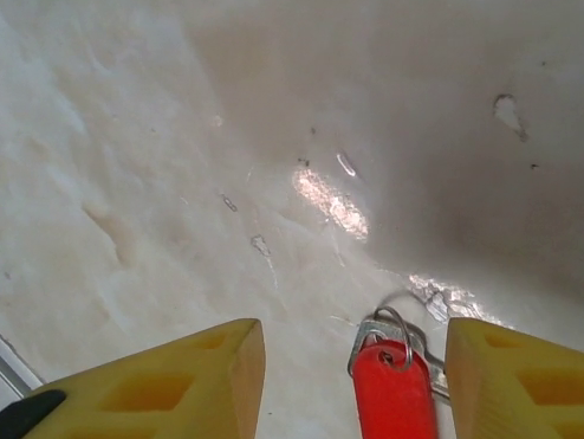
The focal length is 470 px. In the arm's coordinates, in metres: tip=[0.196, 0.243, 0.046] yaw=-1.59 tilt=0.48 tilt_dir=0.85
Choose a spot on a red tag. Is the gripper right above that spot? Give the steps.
Red tag: at (394, 401)
Where the gripper would land: (403, 276)
Gap right in the picture ≈ -0.001 m
Gap up in the picture ≈ -0.036 m
Picture right, in the arm's axes = (cos(yaw), sin(yaw)) = (cos(-1.59), sin(-1.59)) = (-0.019, -1.000)
Picture up, in the arm's axes = (-sin(yaw), cos(yaw)) = (1.000, -0.019)
Move = gap right × picture right + gap up × picture up = -0.001 × (-0.019, -1.000) + (-0.036) × (1.000, -0.019) = (-0.036, 0.002) m
Target = tip + move = (0.196, 0.243) + (-0.036, 0.002) = (0.160, 0.245) m
Distance to move = √((-0.036)² + 0.002²) = 0.036 m
Lined up (within 0.02 m)? 0.036 ≥ 0.02, so no
